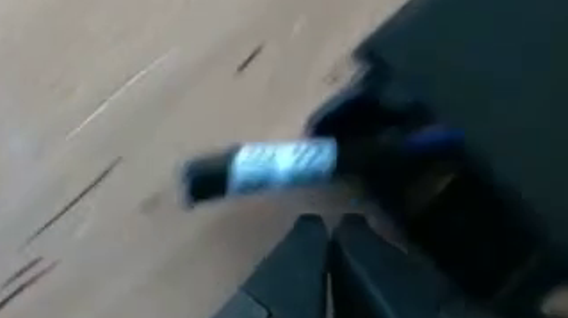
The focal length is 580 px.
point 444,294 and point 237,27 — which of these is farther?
point 237,27

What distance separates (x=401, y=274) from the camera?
79mm

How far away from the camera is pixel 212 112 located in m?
0.11

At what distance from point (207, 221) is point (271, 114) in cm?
2.4

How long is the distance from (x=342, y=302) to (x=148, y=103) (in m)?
0.05

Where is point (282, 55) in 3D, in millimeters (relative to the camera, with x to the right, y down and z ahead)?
(0, -21, 115)

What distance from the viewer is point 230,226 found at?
109mm

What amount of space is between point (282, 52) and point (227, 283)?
0.152ft

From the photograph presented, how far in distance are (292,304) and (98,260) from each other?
0.05 m

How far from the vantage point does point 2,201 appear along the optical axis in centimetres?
10.7

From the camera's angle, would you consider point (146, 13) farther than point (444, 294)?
Yes

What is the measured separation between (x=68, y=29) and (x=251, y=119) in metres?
0.04

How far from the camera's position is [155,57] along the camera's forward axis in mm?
113

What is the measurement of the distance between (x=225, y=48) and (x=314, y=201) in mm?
35

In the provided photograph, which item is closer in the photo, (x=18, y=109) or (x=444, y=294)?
(x=444, y=294)

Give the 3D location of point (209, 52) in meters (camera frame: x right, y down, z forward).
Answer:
(-0.015, -0.021, 0.114)

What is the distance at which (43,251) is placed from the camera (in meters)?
0.11

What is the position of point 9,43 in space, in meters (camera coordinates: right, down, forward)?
(-0.054, -0.023, 0.112)

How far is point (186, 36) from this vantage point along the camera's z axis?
0.11 metres

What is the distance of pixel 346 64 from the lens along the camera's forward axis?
0.380 feet

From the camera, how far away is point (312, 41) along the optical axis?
116 mm
